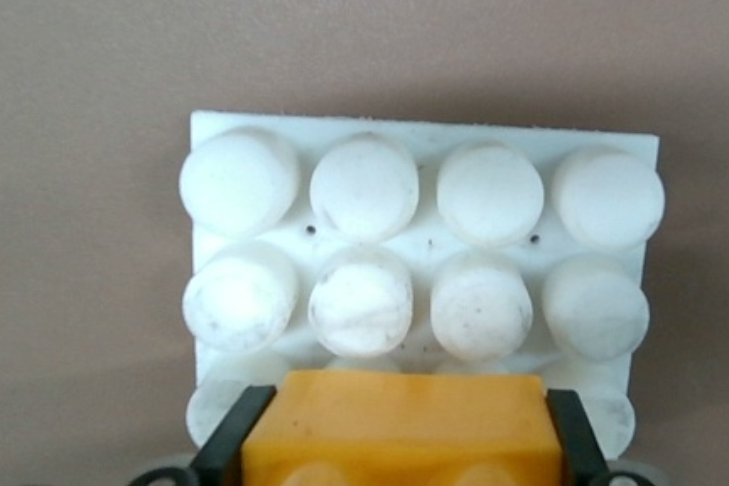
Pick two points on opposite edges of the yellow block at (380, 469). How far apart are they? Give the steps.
Physical span ≈ 6.0 cm
Edges: (243, 469), (559, 469)
Span in the image = 559 − 243 = 316 px
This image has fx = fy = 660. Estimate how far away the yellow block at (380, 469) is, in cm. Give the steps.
Distance from the camera = focal length × physical span / span in the image = 660 × 6.0 / 316 = 12.5 cm
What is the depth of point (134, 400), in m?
0.195
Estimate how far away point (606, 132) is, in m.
0.186
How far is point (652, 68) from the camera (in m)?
0.184
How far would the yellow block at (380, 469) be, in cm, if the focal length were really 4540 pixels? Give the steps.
Distance from the camera = focal length × physical span / span in the image = 4540 × 6.0 / 316 = 86.2 cm
